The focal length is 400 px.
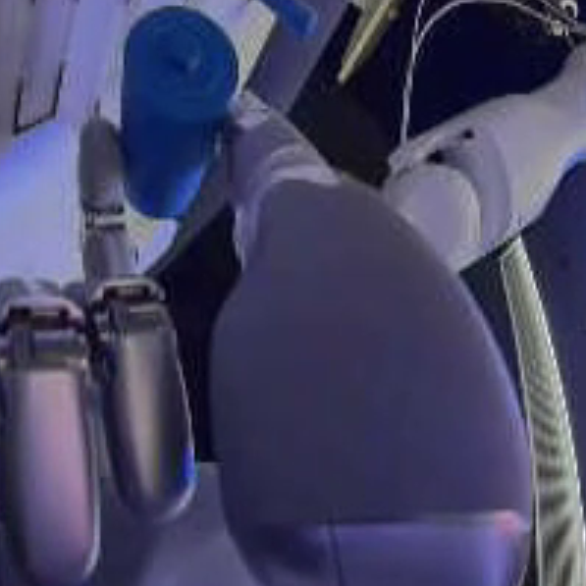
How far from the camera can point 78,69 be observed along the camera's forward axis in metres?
0.11

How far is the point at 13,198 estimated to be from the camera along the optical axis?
5.30 inches

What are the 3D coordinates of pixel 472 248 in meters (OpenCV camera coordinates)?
(0.169, -0.029, 0.360)

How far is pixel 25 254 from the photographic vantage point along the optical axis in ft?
0.55

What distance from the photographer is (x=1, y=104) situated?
99mm

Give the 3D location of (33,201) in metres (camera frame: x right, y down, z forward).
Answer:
(-0.116, -0.032, 0.150)

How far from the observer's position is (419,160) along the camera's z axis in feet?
1.22

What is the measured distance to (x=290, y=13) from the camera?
0.21 meters

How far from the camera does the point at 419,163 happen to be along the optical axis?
36.9 cm

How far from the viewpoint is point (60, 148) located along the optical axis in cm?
14.7

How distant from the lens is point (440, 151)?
36.9cm
